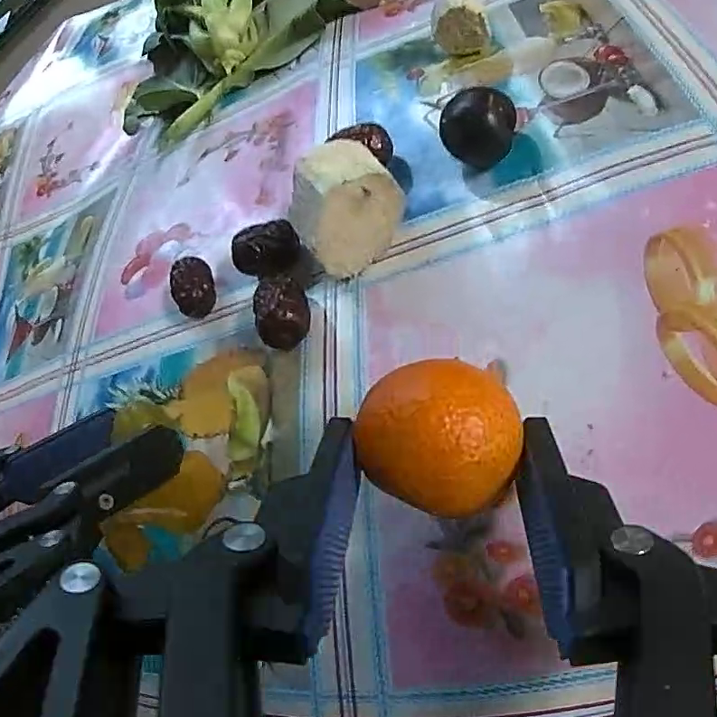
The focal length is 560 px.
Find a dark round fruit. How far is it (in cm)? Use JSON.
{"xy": [477, 117], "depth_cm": 16.3}
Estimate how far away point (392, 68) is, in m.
0.231
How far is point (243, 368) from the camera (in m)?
0.172
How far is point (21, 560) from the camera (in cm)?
8.9
